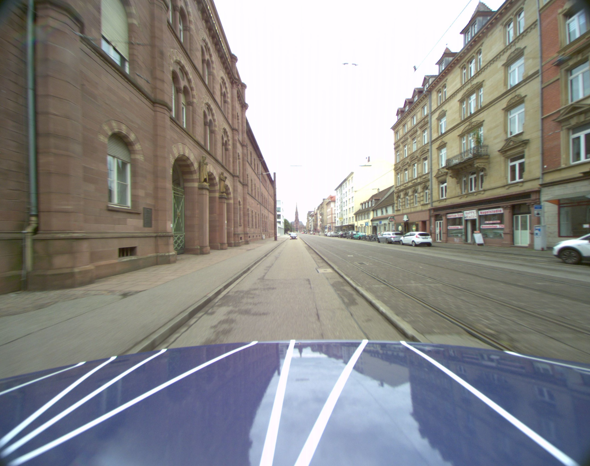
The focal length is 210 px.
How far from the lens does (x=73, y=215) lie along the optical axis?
5.70 metres

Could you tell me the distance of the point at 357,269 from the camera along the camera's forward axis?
863 centimetres

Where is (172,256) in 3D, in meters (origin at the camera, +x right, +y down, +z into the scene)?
(-5.96, 1.14, 10.32)

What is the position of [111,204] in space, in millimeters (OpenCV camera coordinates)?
(-6697, -1042, 7748)

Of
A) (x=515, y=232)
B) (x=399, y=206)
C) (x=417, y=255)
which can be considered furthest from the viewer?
(x=399, y=206)

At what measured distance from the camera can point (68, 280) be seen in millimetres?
5391

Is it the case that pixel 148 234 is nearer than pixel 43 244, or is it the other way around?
pixel 43 244

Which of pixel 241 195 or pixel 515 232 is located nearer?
pixel 515 232

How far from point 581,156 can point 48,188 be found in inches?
948

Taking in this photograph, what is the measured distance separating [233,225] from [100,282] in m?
15.6

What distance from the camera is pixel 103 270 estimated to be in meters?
6.78

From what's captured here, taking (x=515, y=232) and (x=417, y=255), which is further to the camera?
(x=515, y=232)

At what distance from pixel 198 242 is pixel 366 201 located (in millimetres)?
53089

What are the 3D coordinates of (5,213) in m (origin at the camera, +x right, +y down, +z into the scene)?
(-6.95, -0.47, 5.08)

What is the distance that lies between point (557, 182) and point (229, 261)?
20382 millimetres

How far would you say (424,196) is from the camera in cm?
2755

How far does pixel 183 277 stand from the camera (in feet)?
25.1

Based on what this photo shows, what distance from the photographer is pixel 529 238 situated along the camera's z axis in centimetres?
1544

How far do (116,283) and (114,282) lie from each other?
0.60 feet

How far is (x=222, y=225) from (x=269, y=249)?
475 cm

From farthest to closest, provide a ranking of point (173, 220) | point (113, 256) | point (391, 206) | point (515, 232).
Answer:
point (391, 206), point (515, 232), point (173, 220), point (113, 256)

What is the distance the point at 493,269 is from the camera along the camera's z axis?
25.8 feet

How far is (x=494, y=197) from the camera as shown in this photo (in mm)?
17529
